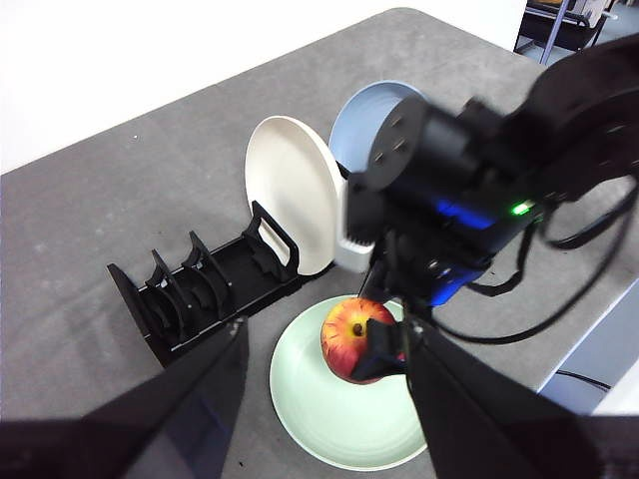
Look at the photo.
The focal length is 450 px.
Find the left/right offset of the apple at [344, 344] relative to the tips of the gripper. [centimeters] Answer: 1.5 to the right
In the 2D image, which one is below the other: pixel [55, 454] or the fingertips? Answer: pixel [55, 454]
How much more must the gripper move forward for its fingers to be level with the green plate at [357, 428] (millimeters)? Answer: 267
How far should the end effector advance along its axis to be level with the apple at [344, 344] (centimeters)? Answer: 20.0
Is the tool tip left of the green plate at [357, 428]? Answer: yep
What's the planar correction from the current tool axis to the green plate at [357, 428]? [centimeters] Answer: 3.3 to the right and 28.5 down
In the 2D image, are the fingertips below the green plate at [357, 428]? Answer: nope
